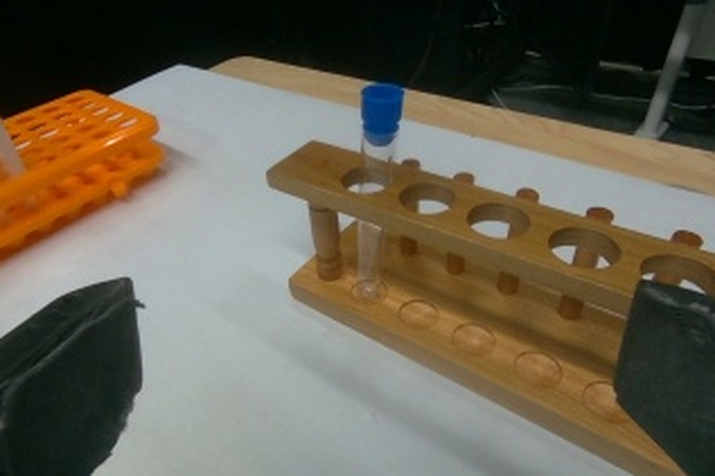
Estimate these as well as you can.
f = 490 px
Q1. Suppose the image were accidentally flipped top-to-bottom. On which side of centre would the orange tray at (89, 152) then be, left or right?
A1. left

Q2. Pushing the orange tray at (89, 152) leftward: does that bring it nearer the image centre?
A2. no

